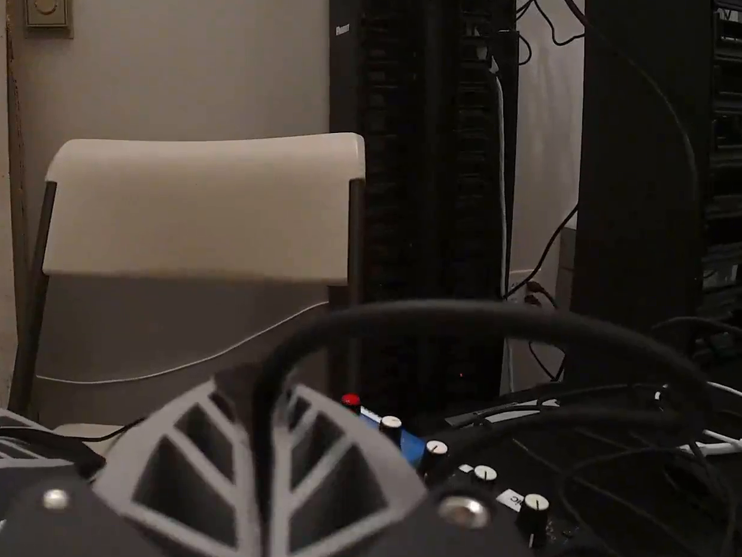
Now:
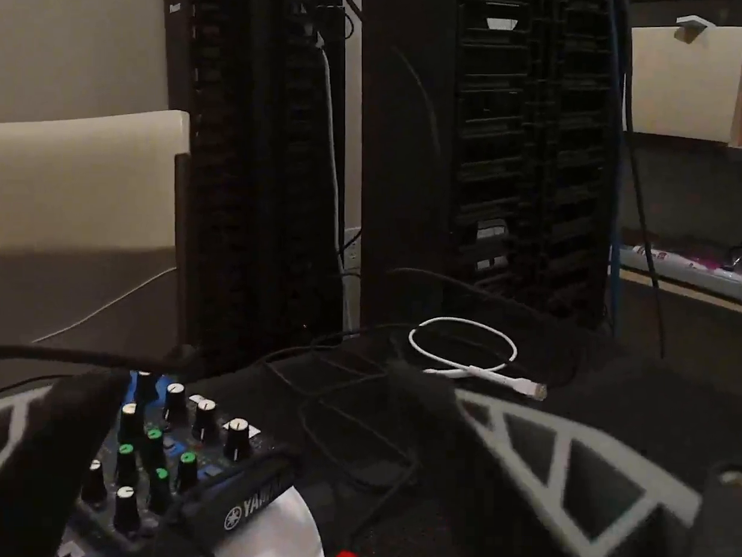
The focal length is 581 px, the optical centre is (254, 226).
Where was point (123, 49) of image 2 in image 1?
[285, 73]
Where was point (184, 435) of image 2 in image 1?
hidden
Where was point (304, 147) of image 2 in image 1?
[472, 179]
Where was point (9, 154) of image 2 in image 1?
[175, 173]
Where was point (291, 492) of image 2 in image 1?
out of view
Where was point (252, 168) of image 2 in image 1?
[416, 200]
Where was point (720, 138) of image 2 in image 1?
out of view
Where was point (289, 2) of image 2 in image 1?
[463, 23]
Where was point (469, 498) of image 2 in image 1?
on the gripper
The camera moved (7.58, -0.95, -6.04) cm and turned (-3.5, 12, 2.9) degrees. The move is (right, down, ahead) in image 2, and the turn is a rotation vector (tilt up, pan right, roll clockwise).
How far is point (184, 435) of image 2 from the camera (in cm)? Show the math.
Match in image 1: hidden, so can't triangulate
Depth ≈ 30.8 cm
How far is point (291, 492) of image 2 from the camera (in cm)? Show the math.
Match in image 1: out of view, so can't triangulate
Depth ≈ 32.7 cm
